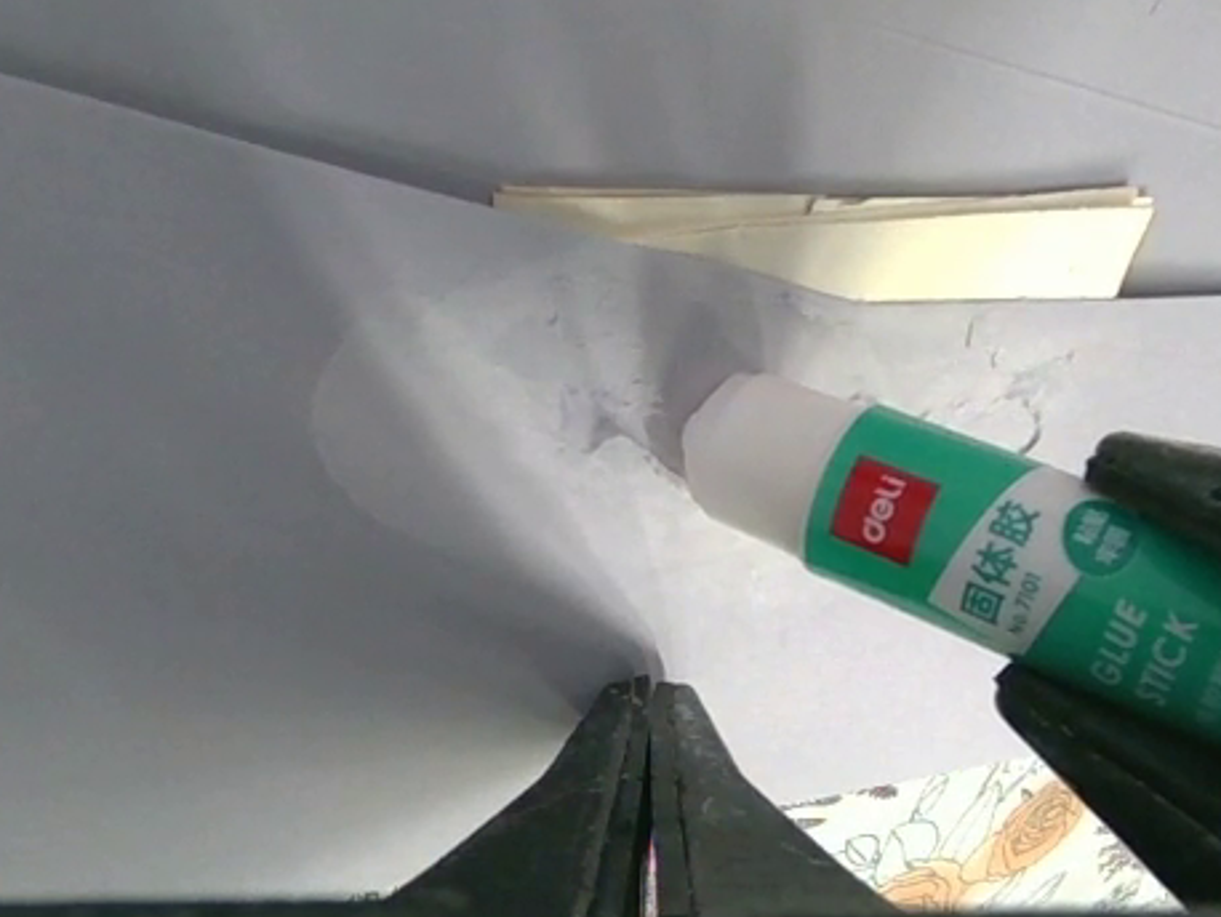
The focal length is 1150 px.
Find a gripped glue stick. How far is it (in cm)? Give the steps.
Position in the image: (974, 537)
Opposite edges: (1042, 669), (1115, 506)
Apparent span = √((1115 - 1042)² + (669 - 506)²) = 179 px
True span ≈ 1.6 cm
Distance = focal length · true span / apparent span = 1150 · 1.6 / 179 = 10.3 cm
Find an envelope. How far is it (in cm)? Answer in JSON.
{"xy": [187, 537], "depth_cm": 11.0}
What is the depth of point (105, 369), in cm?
9.7
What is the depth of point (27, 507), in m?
0.100
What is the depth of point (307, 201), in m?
0.098
